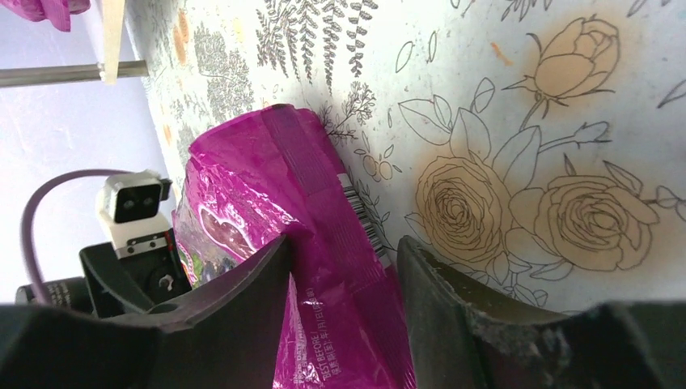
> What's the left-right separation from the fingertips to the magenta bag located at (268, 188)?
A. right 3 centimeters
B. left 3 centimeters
B.
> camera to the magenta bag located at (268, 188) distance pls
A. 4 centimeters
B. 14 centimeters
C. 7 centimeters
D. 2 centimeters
B.
